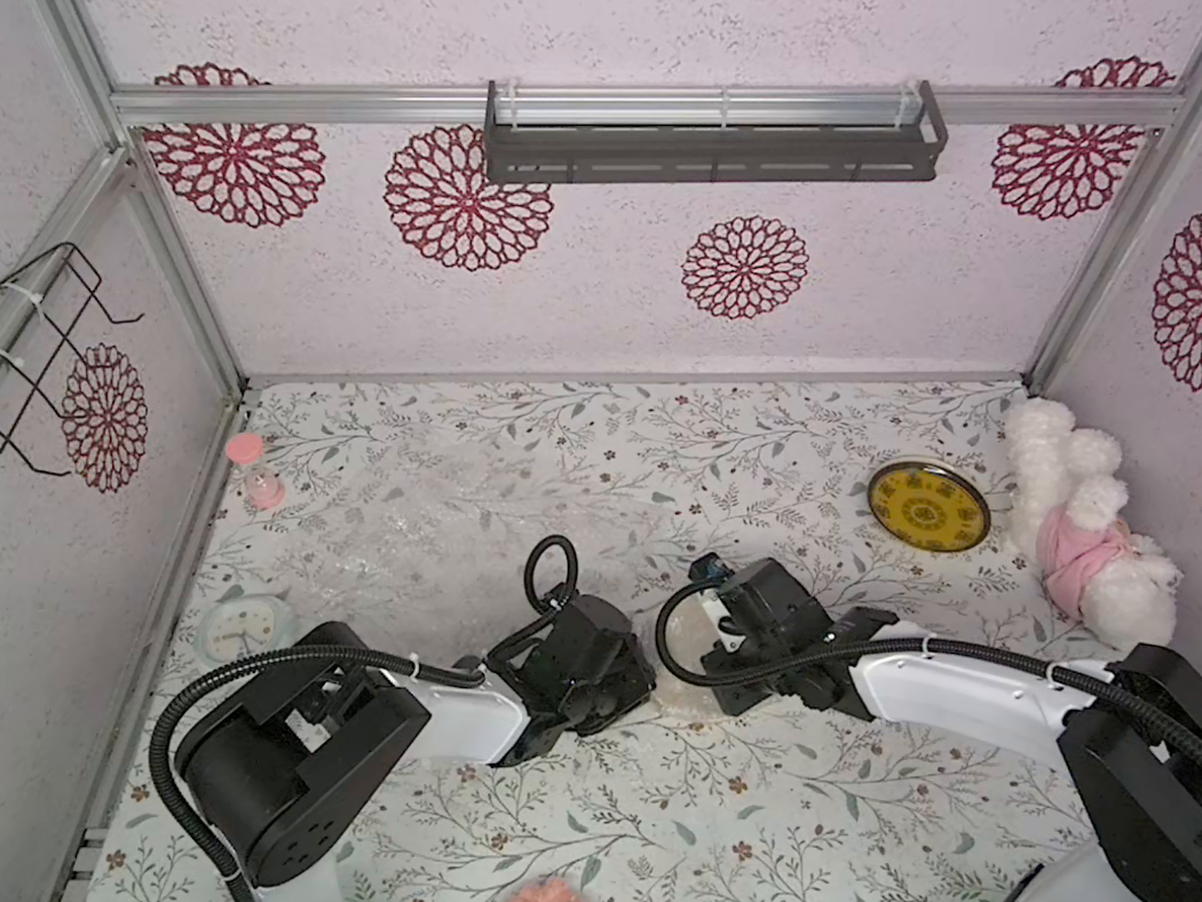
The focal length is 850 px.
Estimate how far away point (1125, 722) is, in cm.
46.3
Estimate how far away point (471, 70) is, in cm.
93.1
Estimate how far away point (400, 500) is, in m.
1.097
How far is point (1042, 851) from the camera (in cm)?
83.0
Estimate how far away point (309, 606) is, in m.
0.967
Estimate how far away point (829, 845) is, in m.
0.833
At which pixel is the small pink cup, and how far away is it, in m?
(266, 491), 1.083 m
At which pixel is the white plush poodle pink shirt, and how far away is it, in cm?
(1072, 497), 93.8 cm
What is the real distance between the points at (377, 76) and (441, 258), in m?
0.251
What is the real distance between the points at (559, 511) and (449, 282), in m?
0.349
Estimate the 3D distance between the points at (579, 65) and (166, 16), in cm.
43.1
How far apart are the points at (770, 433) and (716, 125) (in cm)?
42.4
